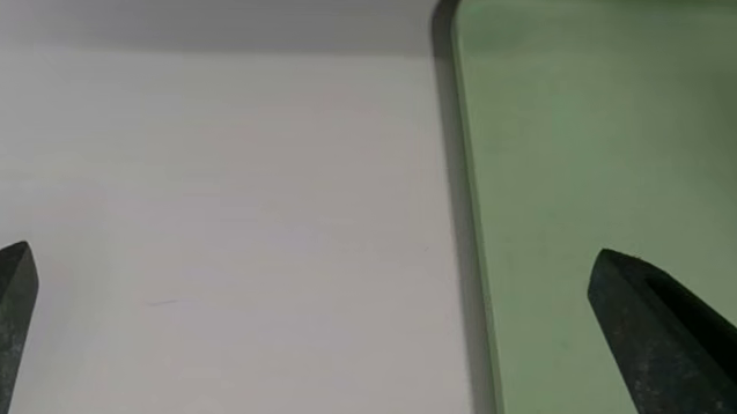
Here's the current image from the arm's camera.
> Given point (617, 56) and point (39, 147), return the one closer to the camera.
point (39, 147)
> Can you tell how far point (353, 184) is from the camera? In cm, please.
about 36.9 cm
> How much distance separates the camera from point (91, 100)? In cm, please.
about 34.9 cm
